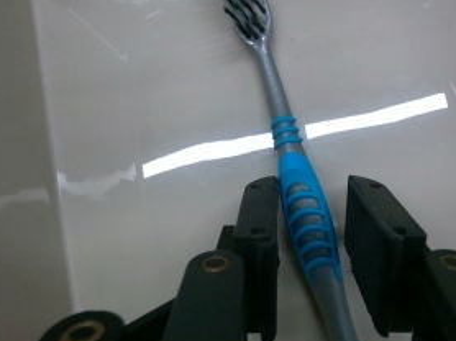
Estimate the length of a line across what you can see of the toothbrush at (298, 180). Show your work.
Physical size ≈ 1.0 cm
Opposite edges: (279, 186), (317, 175)
Size in pixels = √((317 - 279)² + (186 - 175)²) = 40 px
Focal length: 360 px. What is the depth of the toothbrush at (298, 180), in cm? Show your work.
Depth = focal length · physical size / size in pixels = 360 · 1.0 / 40 = 9.0 cm
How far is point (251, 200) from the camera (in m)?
0.08
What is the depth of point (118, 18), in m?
0.12
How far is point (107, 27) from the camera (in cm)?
12.4
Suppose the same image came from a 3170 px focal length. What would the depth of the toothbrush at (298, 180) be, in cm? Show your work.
Depth = focal length · physical size / size in pixels = 3170 · 1.0 / 40 = 79.2 cm
